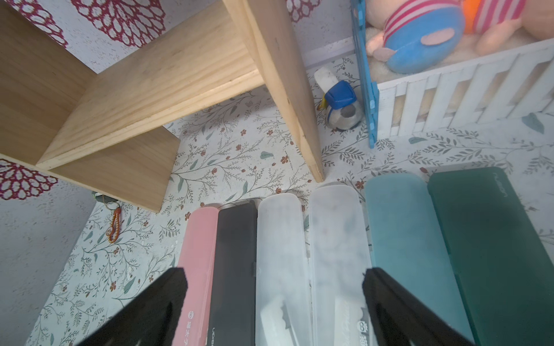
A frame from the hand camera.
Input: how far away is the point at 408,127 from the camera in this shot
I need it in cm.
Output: Around 28.9 centimetres.
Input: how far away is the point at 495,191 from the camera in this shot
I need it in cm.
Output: Around 21.2 centimetres.
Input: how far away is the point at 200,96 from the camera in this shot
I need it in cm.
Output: Around 18.3 centimetres.
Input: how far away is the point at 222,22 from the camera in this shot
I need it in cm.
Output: Around 23.8 centimetres.
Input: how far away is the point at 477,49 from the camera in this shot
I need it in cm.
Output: Around 24.8 centimetres.
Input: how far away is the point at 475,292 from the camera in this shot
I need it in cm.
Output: Around 19.0 centimetres.
